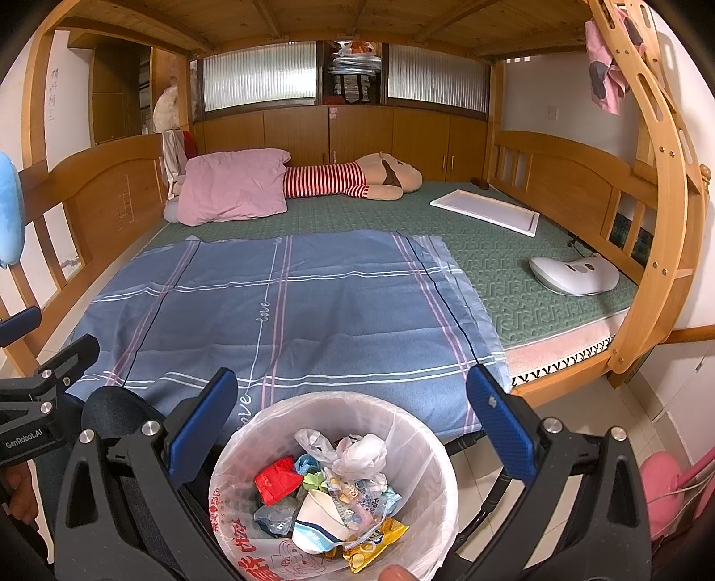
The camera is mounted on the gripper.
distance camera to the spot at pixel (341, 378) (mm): 427
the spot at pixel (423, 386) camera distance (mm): 417
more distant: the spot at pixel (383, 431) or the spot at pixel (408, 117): spot at pixel (408, 117)
